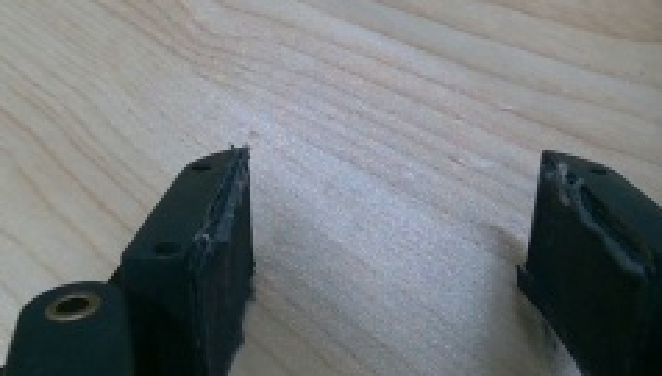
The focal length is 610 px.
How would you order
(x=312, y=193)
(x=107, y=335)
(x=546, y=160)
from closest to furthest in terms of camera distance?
1. (x=107, y=335)
2. (x=546, y=160)
3. (x=312, y=193)

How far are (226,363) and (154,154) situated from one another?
0.055m

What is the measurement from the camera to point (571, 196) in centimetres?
8.2

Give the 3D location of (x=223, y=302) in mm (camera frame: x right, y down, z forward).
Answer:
(-14, 15, 78)

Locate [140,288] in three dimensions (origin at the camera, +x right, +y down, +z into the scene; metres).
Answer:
(-0.021, 0.011, 0.068)

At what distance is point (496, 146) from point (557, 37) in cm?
3.4

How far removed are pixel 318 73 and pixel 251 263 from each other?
0.045 m

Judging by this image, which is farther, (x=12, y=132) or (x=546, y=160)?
(x=12, y=132)

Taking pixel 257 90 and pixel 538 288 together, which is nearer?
pixel 538 288

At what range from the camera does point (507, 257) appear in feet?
0.359

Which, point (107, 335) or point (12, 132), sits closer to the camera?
point (107, 335)

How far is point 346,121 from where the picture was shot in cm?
12.4

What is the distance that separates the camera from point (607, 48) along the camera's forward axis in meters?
0.133

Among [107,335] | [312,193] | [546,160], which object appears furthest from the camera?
[312,193]

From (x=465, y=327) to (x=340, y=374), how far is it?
0.075 feet

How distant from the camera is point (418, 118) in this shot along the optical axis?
124 mm

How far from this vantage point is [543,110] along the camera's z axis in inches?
4.91

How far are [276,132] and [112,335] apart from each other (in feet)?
0.223

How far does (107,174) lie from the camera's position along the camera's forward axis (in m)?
0.119

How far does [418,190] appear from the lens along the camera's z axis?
0.381 ft

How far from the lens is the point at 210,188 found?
3.28 inches

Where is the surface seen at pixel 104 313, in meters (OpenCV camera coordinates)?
(-0.024, 0.013, 0.064)
